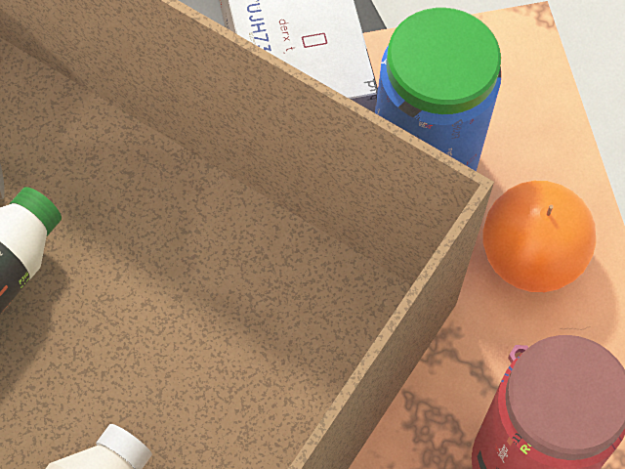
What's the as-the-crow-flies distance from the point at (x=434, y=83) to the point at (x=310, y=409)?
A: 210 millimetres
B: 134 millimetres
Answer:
A
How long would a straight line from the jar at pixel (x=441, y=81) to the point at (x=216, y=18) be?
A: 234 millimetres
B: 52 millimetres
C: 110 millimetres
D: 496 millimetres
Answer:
A
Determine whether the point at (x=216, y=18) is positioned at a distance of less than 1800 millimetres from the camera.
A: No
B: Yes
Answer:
B
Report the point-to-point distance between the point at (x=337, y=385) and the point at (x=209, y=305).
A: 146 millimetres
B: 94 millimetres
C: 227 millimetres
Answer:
B
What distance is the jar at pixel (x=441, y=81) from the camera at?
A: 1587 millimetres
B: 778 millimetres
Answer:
B
